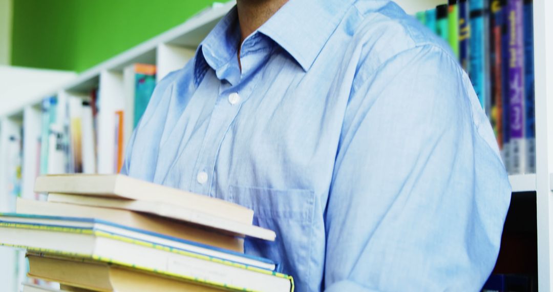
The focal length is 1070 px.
Estimate the distance that separates the shirt placket seen at column 216, row 136 and the chest pocket seen at column 284, row 225. Answer in cm. Just the number. Answer: 18.0
What's the camera depth reading for the teal book seen at column 143, row 89? Answer in cm. Just the number. Answer: 204.2
the depth at the book spine seen at column 506, row 87? Answer in cm. Just the number. Answer: 127.4
